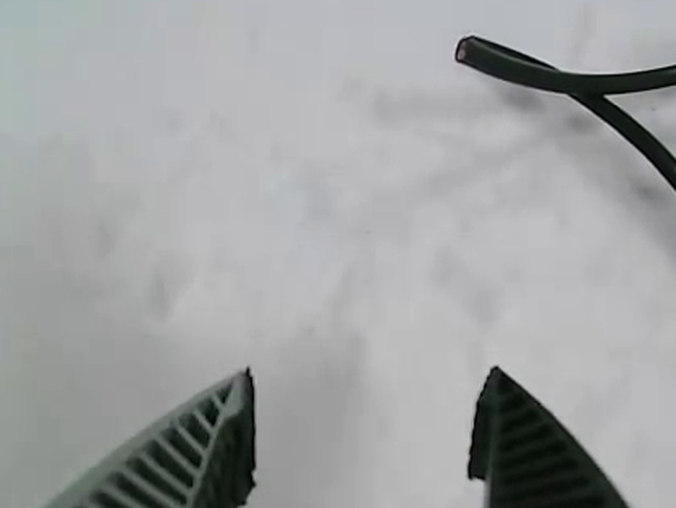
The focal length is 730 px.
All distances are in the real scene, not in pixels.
A straight line from the spot at (x=54, y=243) to the spot at (x=372, y=266) would be 8.7 cm long.
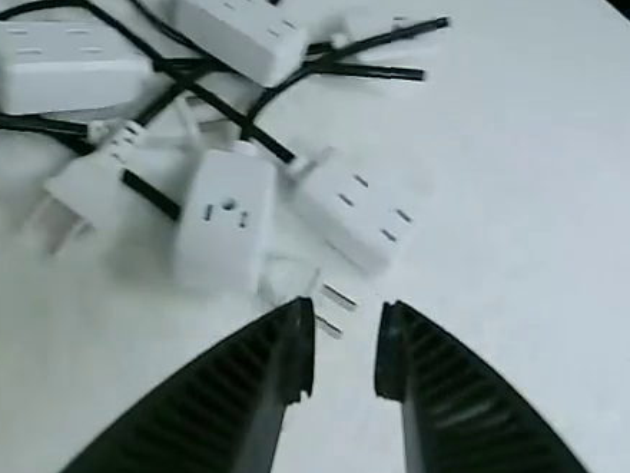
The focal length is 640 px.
A straight line from the spot at (x=415, y=271) to the spot at (x=312, y=95) would be 9.2 cm long.
